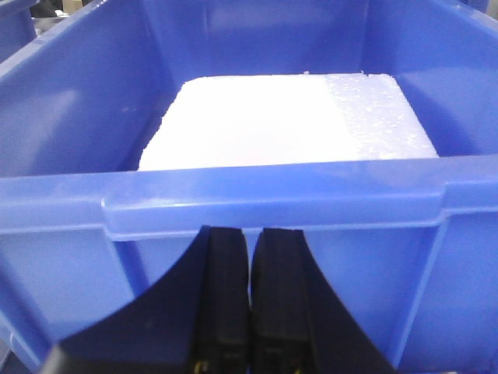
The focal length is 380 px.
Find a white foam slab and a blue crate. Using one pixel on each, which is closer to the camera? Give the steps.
White foam slab: at (280, 117), depth: about 36.9 cm
Blue crate: at (272, 202), depth: about 14.7 cm
Comparison: 14.7 < 36.9
Closer to the camera: blue crate
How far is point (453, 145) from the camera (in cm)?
33.3
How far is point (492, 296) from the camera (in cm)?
20.1
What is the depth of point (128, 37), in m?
0.468
